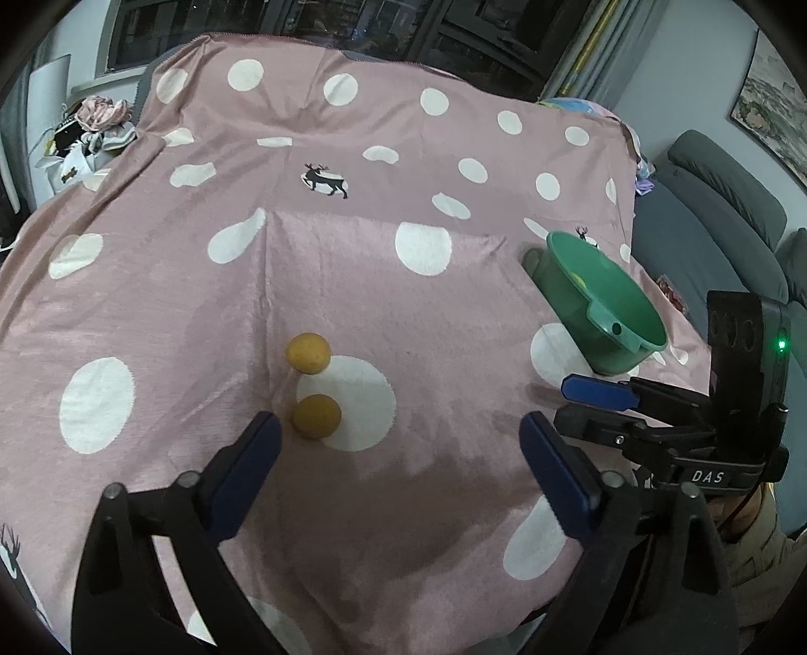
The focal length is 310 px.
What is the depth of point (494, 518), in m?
0.140
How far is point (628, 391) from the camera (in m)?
0.171
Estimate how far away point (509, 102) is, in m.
0.586
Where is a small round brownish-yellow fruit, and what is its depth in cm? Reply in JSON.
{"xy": [306, 351], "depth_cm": 19.0}
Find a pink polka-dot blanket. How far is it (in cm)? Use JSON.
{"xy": [290, 189], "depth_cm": 33.1}
